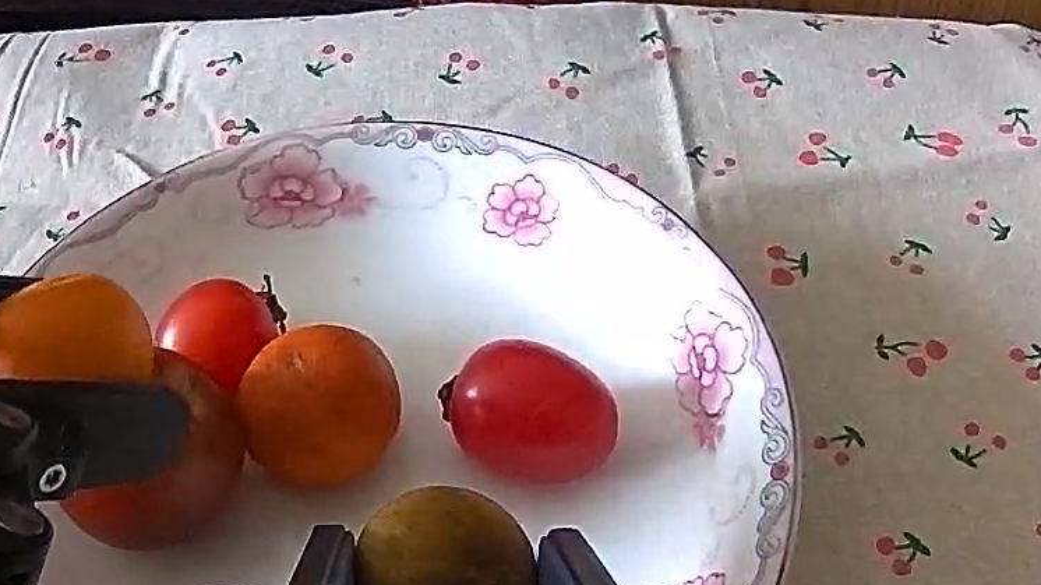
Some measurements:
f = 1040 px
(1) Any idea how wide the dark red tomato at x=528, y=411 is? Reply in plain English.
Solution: The breadth of the dark red tomato at x=528, y=411 is about 35 mm.
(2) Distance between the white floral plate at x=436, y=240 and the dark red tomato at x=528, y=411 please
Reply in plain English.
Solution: Measured in 3D, the distance from the white floral plate at x=436, y=240 to the dark red tomato at x=528, y=411 is 67 mm.
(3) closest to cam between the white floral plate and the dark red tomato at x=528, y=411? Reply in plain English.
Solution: Comparing the white floral plate with the dark red tomato at x=528, y=411, the nearer to the camera is the dark red tomato.
